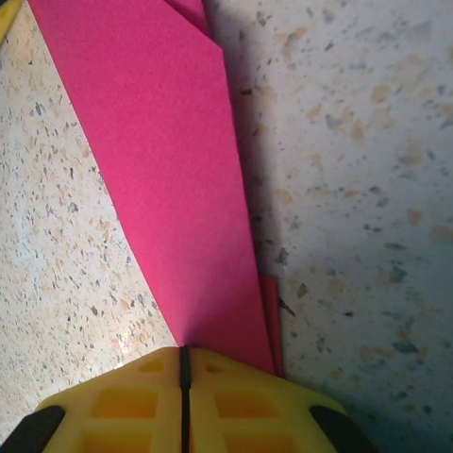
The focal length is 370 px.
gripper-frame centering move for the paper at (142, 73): Left: 0.010 m / up: 0.067 m.
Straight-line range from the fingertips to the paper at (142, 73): 0.071 m.
